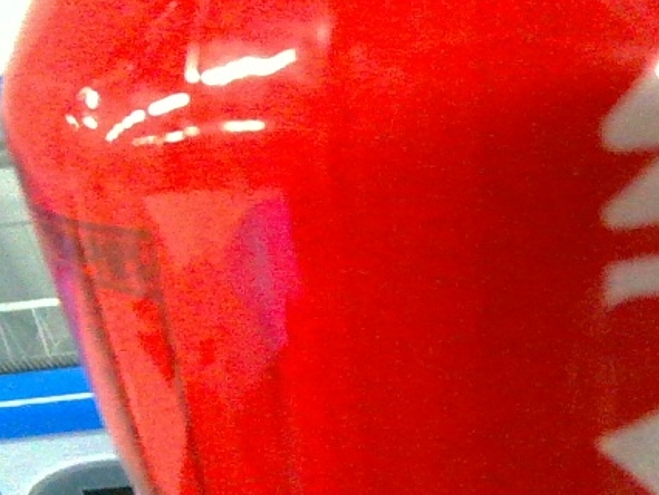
(1) what is distance between the surface at (x=407, y=348) and the surface at (x=299, y=404)
Use cm.
Solution: 1.5 cm
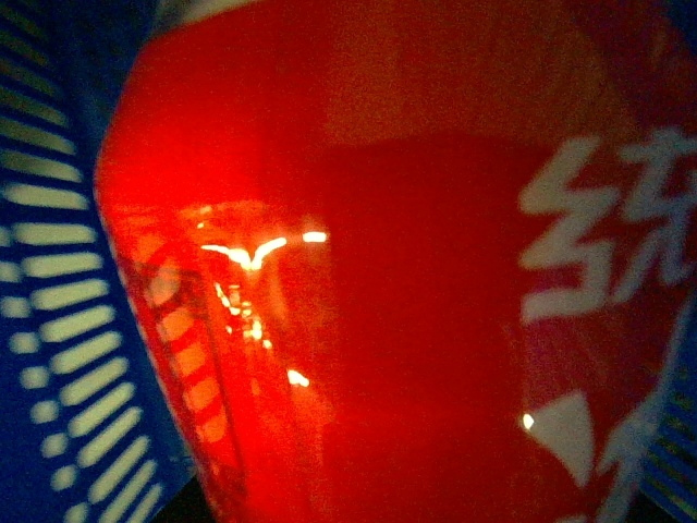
(2) what is distance between the surface at (x=379, y=397) and the surface at (x=386, y=428)
Use cm.
Solution: 1.1 cm
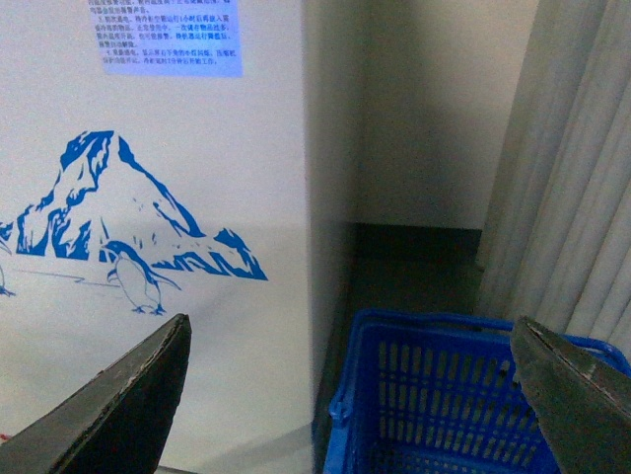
(3) what is distance between the surface at (x=67, y=176) and the surface at (x=119, y=374)
[1] 68.6 cm
[2] 28.3 cm
[3] 106.7 cm
[4] 44.1 cm
Solution: [2] 28.3 cm
